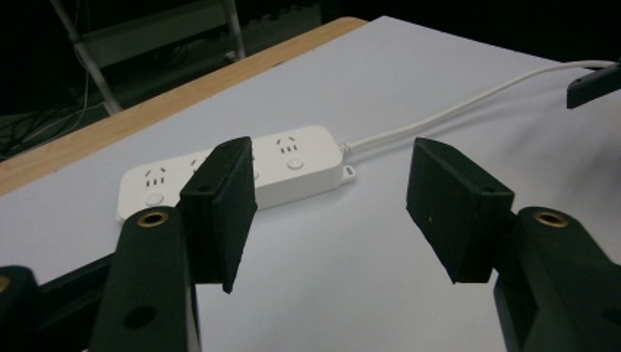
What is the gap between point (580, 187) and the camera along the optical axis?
0.976 ft

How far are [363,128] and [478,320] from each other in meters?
0.232

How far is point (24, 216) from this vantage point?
1.020 ft

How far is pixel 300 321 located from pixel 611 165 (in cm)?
34.2

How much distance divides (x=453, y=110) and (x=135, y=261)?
1.208 feet

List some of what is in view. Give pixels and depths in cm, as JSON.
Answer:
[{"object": "white power strip", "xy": [276, 169], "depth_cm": 29.2}]

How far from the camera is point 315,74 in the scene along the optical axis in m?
0.483

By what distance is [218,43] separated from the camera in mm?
2377

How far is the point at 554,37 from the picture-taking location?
25.84 inches

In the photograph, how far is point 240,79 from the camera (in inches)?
20.09

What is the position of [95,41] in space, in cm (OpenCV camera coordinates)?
(-96.7, -60.6, 142.6)

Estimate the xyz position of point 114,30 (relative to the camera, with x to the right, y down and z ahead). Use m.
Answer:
(-0.904, -0.677, 1.465)

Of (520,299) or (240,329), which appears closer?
(520,299)

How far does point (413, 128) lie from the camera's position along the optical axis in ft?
1.130

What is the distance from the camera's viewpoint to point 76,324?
65mm

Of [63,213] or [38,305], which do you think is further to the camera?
[63,213]

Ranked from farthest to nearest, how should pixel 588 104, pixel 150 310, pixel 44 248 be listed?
pixel 588 104 → pixel 44 248 → pixel 150 310

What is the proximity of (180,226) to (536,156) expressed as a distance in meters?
0.374
